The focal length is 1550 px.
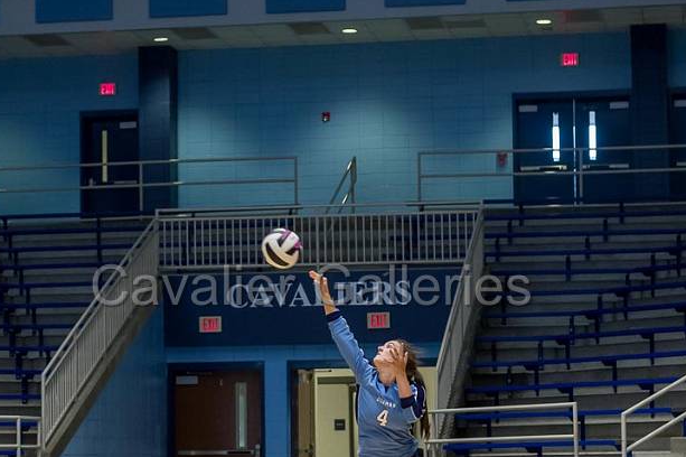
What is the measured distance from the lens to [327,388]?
28.3 metres

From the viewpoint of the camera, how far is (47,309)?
77.4 ft

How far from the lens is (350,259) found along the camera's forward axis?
78.5ft

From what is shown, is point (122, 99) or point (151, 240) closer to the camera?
point (151, 240)

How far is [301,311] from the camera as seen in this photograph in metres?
23.7

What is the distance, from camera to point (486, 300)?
906 inches

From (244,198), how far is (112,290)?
6.16m

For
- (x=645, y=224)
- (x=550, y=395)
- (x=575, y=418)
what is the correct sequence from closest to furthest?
(x=575, y=418)
(x=550, y=395)
(x=645, y=224)

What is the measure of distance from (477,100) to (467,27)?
1.37 meters

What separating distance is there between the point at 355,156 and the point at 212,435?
6317mm

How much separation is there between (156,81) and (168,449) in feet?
24.5

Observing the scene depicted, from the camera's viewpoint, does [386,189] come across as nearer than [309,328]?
No

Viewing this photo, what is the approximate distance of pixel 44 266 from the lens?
24749 mm

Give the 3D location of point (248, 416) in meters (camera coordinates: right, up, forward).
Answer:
(-1.46, -2.92, 24.07)

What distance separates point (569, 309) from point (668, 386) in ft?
20.5

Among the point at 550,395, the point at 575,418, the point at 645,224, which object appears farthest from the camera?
the point at 645,224

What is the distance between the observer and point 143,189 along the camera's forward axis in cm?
2772

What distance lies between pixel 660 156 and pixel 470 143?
10.9 ft

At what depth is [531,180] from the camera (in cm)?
2780

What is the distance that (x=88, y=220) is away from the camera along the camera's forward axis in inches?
1043

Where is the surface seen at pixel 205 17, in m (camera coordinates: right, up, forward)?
(-2.39, 3.66, 27.05)

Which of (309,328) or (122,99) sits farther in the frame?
(122,99)

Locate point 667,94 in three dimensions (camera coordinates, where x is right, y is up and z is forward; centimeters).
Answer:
(566, 233, 2732)
